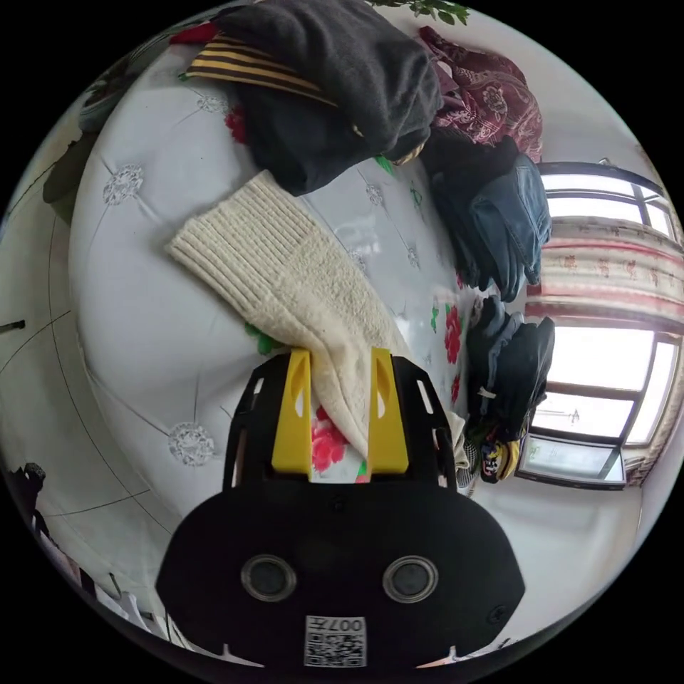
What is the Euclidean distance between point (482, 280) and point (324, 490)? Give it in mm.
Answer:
776
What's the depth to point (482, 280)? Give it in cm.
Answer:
58.5
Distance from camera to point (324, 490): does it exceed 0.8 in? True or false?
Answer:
True.
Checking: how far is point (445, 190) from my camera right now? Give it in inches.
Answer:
14.9
